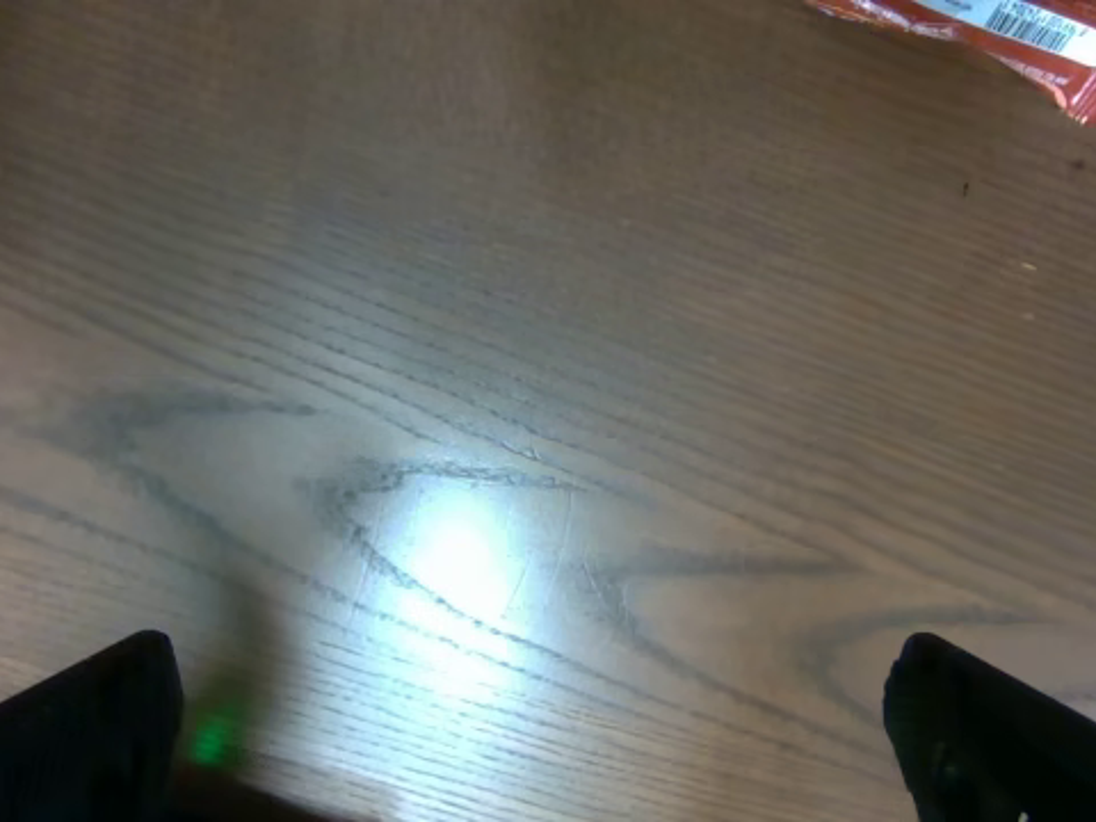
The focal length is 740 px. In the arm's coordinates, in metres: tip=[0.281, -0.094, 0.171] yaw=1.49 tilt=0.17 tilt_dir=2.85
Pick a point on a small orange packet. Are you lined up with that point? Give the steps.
Small orange packet: at (1076, 44)
Going straight down, the gripper lands at: (510, 362)
Error right in the picture: about 0.171 m
Error up in the picture: about 0.104 m
Picture right, in the arm's axes = (cos(yaw), sin(yaw)) = (cos(1.49), sin(1.49)) = (0.081, 0.997)
Picture up, in the arm's axes = (-sin(yaw), cos(yaw)) = (-0.997, 0.081)
Move = error right * picture right + error up * picture up = 0.171 * (0.081, 0.997) + 0.104 * (-0.997, 0.081) = (-0.090, 0.179) m
Goal = tip + move = (0.281, -0.094) + (-0.090, 0.179) = (0.191, 0.085) m
Length of the move = sqrt((-0.090)^2 + 0.179^2) = 0.200 m
Lined up (within 0.02 m)? 0.200 >= 0.02, so no
